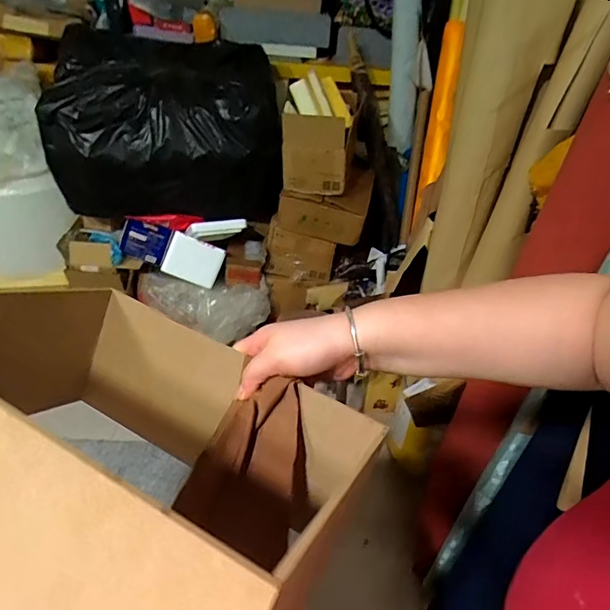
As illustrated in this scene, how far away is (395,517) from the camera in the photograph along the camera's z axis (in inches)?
60.53

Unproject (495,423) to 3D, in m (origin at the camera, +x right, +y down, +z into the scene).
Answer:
(0.503, 0.312, 1.243)

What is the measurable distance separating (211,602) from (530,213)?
123.3 centimetres

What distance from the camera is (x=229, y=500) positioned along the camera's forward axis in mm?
409

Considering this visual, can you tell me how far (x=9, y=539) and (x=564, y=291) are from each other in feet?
1.439

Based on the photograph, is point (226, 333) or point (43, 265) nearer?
point (43, 265)

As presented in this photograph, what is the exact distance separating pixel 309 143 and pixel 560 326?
1.117m

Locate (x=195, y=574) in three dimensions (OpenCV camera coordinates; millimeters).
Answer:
(-50, 123, 215)

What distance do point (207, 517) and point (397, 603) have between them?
4.205 feet

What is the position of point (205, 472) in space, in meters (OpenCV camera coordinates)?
(-0.086, 0.145, 0.412)

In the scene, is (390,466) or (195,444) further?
(390,466)

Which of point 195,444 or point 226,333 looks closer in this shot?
point 195,444

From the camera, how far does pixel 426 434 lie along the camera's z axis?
1.653 m

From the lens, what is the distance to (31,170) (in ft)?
5.124

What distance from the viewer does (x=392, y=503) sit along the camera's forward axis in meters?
1.556

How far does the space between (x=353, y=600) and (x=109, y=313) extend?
50.56 inches

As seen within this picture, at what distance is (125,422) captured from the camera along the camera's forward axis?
1.713ft

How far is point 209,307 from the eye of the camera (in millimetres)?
1693

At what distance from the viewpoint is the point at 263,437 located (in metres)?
0.433

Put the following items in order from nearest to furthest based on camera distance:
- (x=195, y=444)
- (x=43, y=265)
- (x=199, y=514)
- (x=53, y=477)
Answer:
(x=53, y=477) < (x=199, y=514) < (x=195, y=444) < (x=43, y=265)

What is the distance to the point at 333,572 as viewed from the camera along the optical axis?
143.9cm

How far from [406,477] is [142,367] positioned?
128.6 cm

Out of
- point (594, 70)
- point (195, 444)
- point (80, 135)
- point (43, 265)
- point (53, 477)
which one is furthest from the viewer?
point (43, 265)
